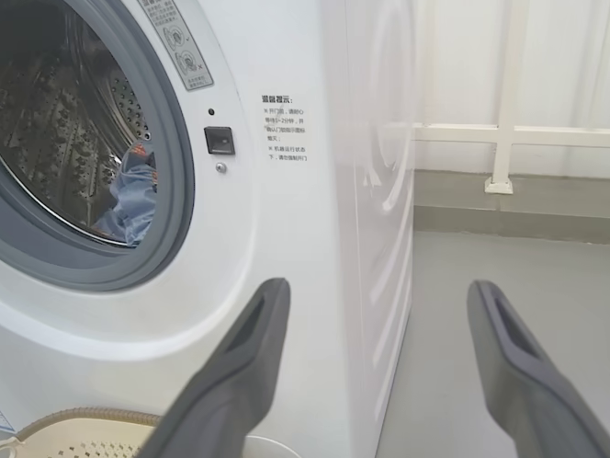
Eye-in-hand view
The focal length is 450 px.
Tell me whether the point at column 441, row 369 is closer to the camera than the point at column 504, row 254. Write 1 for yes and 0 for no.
1
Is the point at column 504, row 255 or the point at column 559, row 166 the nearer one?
point at column 504, row 255
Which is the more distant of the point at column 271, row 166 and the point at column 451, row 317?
point at column 451, row 317
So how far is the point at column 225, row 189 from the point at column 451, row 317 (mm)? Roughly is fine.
629
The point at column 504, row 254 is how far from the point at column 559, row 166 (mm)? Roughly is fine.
421
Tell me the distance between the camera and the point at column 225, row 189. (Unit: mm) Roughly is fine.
396
